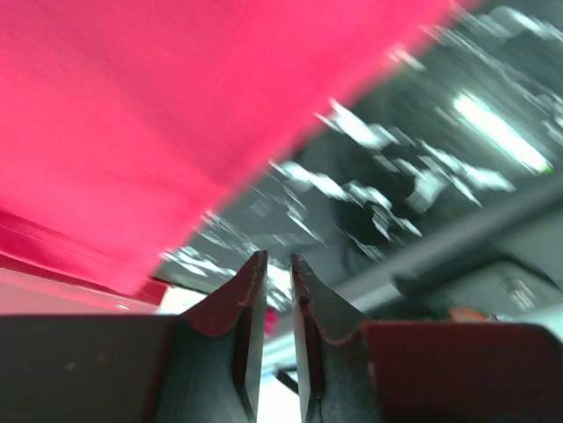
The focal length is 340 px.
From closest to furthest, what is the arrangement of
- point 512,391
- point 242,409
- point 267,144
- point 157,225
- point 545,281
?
1. point 512,391
2. point 242,409
3. point 267,144
4. point 157,225
5. point 545,281

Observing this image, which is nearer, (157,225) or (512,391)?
(512,391)

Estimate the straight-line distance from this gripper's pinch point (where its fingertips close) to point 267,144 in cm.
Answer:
4.9

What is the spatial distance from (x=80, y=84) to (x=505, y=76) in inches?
5.70

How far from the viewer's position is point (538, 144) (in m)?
0.14

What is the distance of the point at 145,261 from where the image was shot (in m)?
0.22

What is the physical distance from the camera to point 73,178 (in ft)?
0.52

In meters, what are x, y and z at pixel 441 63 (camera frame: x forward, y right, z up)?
(0.110, 0.051, 0.049)

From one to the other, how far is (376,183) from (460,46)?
6.5cm

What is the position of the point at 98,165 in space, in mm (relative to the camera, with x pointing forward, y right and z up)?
(152, -82, 22)

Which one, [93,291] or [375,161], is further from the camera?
[93,291]

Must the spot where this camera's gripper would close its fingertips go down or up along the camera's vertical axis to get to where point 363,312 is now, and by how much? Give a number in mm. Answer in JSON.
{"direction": "down", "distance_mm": 55}

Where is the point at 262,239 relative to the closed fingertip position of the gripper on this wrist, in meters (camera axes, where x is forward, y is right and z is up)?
(0.046, -0.010, 0.005)

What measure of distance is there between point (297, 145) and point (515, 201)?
0.11 meters

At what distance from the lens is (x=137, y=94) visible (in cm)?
12.1

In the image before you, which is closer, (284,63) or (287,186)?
(284,63)

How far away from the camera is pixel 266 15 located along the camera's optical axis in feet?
0.32

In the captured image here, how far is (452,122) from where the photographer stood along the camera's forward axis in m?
0.13

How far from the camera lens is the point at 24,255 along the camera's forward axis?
0.20 meters

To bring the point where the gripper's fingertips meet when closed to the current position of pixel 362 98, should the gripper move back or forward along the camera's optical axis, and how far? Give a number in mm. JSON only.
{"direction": "back", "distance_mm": 28}

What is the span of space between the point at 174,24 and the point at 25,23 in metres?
0.05

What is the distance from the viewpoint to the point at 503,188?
15.5cm

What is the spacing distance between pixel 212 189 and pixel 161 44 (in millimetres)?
70

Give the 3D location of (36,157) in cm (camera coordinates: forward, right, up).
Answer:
(14.9, -10.8, 2.5)

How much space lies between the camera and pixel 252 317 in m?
0.08

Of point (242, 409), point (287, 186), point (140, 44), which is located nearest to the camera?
point (242, 409)

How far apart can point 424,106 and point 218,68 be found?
0.07 metres
